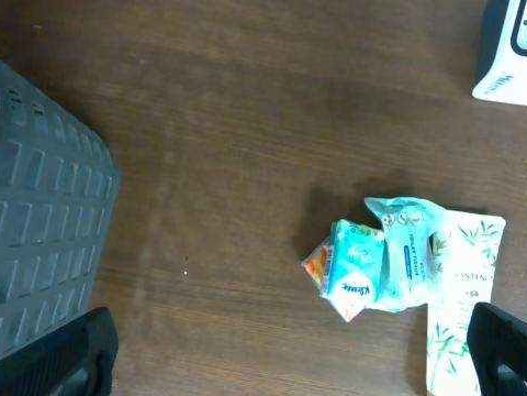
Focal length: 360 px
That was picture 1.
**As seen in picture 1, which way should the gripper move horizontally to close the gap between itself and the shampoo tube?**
right

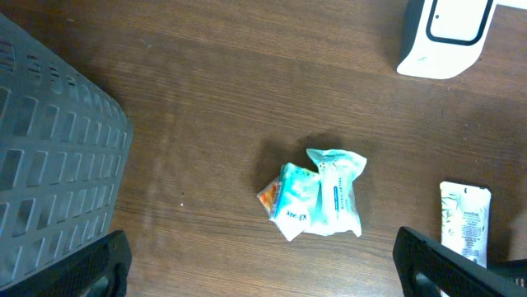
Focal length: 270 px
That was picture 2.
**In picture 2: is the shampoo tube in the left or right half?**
right

